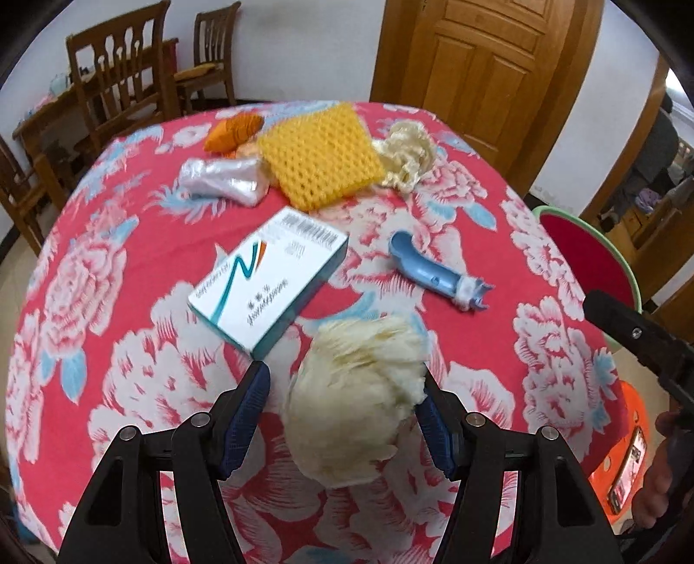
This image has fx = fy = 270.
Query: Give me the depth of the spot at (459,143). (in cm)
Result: 32 cm
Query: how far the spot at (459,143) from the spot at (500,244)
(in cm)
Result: 21 cm
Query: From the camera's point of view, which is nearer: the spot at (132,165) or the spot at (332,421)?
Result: the spot at (332,421)
